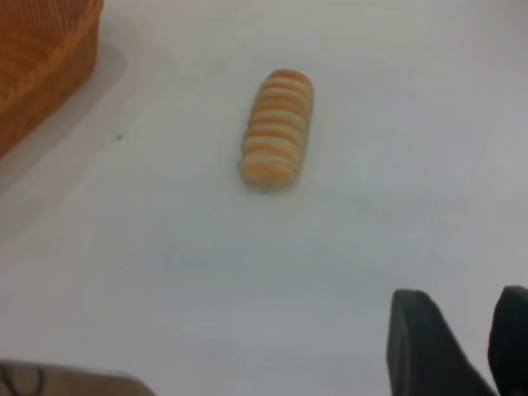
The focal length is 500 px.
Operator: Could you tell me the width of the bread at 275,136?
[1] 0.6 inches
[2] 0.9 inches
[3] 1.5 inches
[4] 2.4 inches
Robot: 4
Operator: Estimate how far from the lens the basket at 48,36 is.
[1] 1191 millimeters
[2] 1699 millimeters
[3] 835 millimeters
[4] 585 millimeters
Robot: 4
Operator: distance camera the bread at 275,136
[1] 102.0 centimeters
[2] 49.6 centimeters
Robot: 2
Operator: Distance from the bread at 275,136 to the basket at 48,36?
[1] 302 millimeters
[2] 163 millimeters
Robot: 1
